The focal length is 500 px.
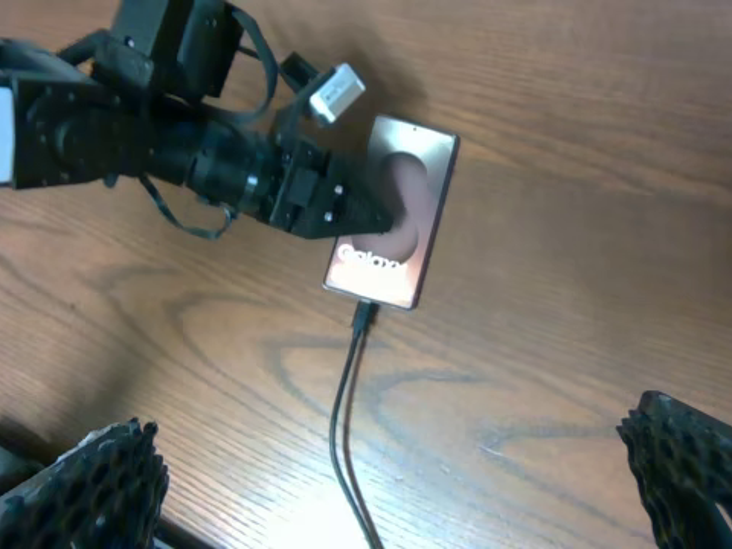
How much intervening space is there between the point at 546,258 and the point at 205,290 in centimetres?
30.4

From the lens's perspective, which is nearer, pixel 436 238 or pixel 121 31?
pixel 121 31

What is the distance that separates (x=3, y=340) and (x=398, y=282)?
16.27 inches

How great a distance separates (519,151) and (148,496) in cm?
40.4

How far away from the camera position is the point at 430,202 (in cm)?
42.4

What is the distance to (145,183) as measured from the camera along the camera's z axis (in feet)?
1.137

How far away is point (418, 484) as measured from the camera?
0.373 metres

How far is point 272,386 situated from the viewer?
0.423 metres

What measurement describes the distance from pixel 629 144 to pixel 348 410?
0.318 m

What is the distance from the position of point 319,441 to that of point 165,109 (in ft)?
0.885

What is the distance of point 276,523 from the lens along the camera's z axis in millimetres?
391

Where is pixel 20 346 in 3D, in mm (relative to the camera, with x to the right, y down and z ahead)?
(-348, 73, 501)

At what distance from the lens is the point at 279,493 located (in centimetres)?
39.7

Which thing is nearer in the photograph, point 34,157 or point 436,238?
point 34,157

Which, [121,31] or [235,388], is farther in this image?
[235,388]

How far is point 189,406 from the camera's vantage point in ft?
1.433

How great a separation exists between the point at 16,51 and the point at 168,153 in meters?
0.091

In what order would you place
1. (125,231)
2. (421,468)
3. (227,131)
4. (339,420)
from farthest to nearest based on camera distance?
(125,231)
(339,420)
(421,468)
(227,131)

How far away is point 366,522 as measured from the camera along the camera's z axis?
374 millimetres

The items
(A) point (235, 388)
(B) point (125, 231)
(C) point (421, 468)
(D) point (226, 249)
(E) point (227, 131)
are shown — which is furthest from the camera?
(B) point (125, 231)

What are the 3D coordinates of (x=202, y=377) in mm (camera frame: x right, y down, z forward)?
(-145, 91, 441)

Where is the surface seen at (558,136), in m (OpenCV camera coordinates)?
(0.166, -0.118, 0.420)

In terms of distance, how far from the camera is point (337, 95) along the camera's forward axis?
0.358 meters
